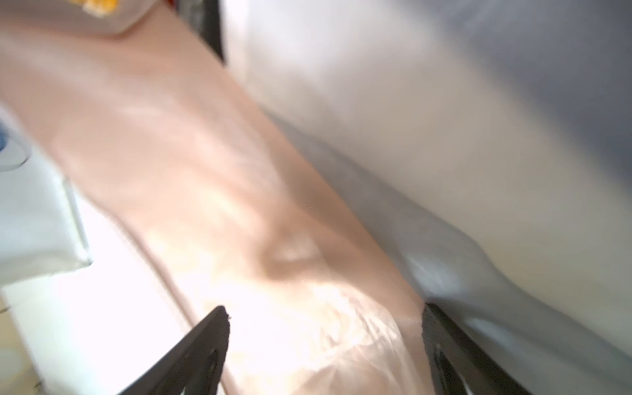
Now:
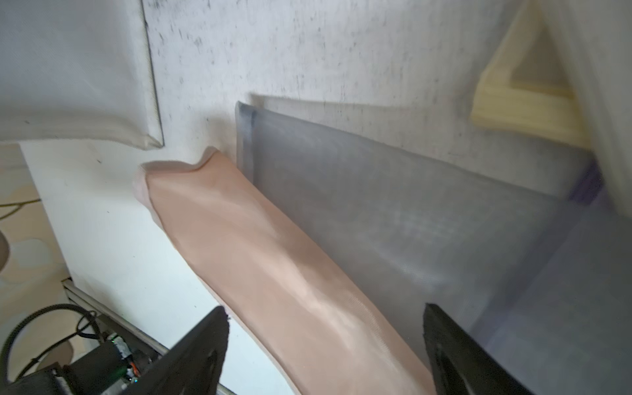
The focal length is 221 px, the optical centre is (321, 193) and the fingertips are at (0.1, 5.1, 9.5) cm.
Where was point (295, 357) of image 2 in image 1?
out of view
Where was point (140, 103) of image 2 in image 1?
[66, 236]
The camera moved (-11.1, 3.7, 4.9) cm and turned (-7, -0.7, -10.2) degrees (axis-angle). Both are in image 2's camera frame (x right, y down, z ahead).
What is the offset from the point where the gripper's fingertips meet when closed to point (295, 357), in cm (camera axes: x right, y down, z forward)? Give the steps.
Match in image 1: out of view, so can't triangulate
Estimated depth ≈ 15.5 cm
Right of the camera ≈ -1.8 cm
Down from the camera ≈ 10.8 cm
Offset = (right, down, depth) - fingertips = (-1.8, 10.8, 15.5) - (0.1, 5.1, 9.5) = (-1.9, 5.7, 6.0) cm
Would closing now pinch that exact spot? no
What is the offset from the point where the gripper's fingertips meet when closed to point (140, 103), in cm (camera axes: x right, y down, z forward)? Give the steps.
Match in image 1: (66, 236)
Lens distortion: small
Without the rotation = (66, 236) rotated by (7, 0.7, 10.2) degrees = (72, 164)
Shift in x = 72 - 140 = -68 px
Pixels from centre = 72 - 321 = -249 px
Depth = (focal length * move right - pixels from centre * move ahead) / shift = (221 * (-11.1) - (-249) * 4.9) / (-68) = (-2453.1 - (-1220.1)) / (-68) = -1233 / (-68) = 18.1 cm
Right of the camera ≈ -14.9 cm
Down from the camera ≈ -6.9 cm
Offset = (right, down, depth) - fingertips = (-14.9, -6.9, 18.1) - (0.1, 5.1, 9.5) = (-15.0, -12.0, 8.6) cm
Would closing now pinch that exact spot? no
